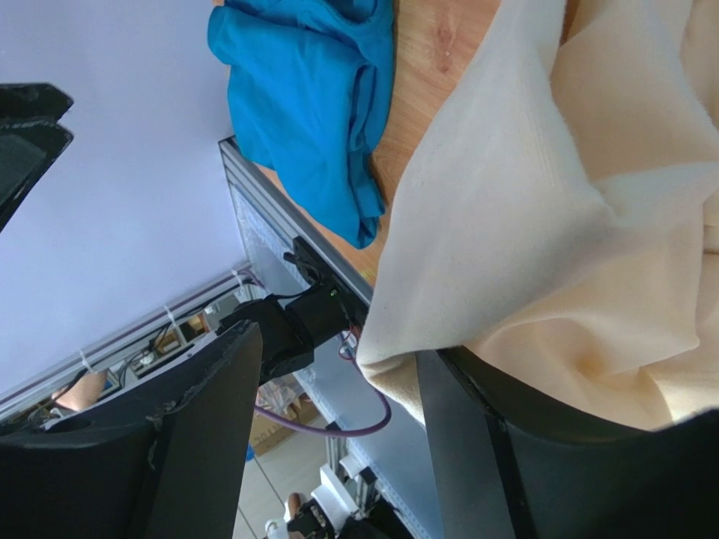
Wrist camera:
The approach depth from the fingertips to the blue cloth seen at (305, 49) is about 10.2 inches.
